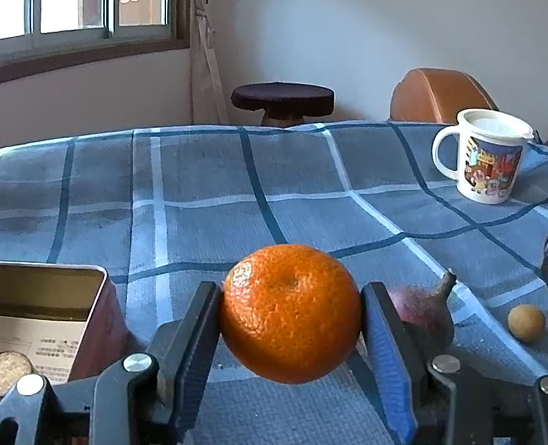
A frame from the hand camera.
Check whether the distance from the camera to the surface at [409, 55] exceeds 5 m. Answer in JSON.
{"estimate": false}
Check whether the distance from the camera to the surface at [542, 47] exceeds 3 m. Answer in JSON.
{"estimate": false}
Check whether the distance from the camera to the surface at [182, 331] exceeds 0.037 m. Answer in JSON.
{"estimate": true}
